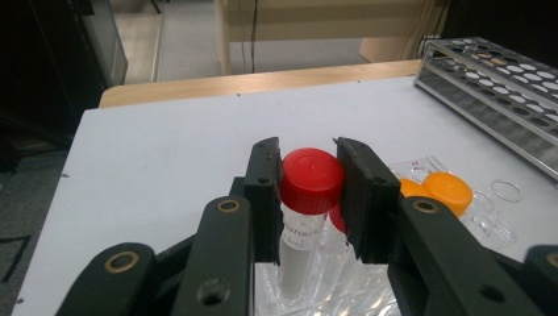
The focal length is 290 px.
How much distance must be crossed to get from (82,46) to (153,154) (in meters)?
1.131

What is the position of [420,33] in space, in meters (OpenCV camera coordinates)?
(0.804, -0.707, 1.610)

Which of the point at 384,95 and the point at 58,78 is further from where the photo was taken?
the point at 58,78

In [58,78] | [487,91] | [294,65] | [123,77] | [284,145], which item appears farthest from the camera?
[294,65]

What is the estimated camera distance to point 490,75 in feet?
1.148

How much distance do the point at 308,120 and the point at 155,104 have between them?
0.677 ft

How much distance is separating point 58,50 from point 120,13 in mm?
2263

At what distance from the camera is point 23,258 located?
36.15 inches

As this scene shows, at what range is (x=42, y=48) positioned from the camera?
997 mm

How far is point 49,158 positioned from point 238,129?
1.335 metres

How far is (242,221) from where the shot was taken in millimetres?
67

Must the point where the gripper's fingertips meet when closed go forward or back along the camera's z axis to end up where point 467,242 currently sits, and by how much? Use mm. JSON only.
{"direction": "back", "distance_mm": 52}

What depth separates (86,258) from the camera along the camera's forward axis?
0.219 meters

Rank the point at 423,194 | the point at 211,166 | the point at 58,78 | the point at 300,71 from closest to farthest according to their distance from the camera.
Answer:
the point at 423,194 < the point at 211,166 < the point at 300,71 < the point at 58,78

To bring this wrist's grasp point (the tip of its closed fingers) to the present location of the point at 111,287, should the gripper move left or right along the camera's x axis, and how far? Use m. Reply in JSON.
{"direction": "left", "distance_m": 0.041}

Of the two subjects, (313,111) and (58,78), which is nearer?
(313,111)

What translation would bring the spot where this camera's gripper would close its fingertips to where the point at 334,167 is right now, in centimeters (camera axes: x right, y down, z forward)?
(1.1, 0.2, -0.7)

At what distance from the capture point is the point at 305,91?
0.435 m

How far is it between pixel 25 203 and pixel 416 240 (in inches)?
56.31

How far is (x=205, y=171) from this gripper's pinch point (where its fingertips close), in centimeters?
20.4

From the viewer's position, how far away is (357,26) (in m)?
1.580

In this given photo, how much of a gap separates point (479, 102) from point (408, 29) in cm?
148.9

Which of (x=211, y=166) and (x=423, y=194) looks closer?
(x=423, y=194)

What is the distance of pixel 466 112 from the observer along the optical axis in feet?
1.269

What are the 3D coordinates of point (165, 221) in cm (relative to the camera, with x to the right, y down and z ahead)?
(-9.9, 5.6, 24.8)

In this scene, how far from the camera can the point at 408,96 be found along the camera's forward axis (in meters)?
0.440

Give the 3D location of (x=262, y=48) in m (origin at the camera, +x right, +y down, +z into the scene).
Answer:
(-0.134, -0.901, 2.337)
